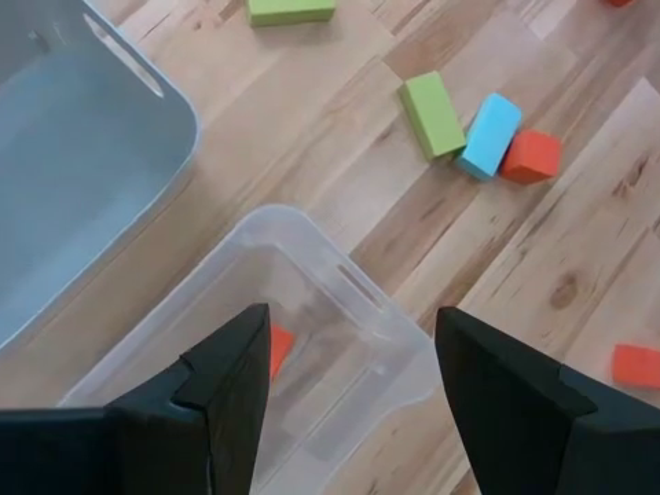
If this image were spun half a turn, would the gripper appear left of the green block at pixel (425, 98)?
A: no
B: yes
A: no
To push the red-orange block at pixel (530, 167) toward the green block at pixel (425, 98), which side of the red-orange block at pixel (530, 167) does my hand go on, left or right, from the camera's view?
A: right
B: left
A: right
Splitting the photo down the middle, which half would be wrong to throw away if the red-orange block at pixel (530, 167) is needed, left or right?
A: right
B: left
A: right
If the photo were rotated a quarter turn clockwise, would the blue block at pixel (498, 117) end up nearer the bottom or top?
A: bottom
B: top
A: bottom
